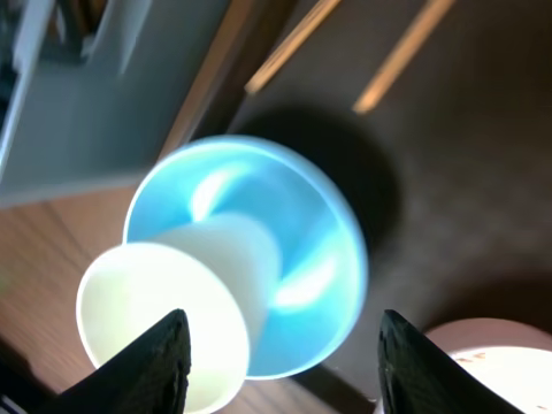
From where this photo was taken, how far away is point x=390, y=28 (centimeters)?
Estimated at 17.8 cm.

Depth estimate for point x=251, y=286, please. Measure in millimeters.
It's about 154 mm away.

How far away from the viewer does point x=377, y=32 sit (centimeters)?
Its depth is about 18.0 cm.

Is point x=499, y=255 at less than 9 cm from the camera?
No.

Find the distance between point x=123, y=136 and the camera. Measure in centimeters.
Its depth is about 18.8 cm.

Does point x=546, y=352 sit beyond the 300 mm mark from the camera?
No.

